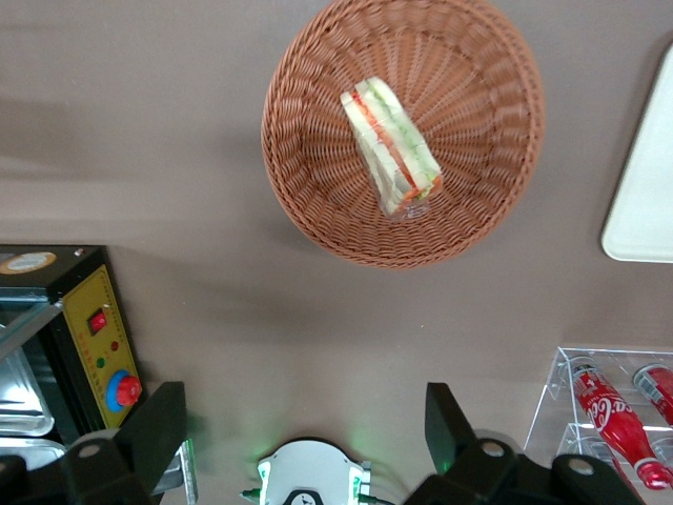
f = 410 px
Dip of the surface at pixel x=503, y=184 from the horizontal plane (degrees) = 62
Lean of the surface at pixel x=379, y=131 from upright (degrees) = 38
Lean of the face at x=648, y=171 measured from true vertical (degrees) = 89
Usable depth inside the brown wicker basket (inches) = 1.8
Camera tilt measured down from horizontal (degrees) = 65
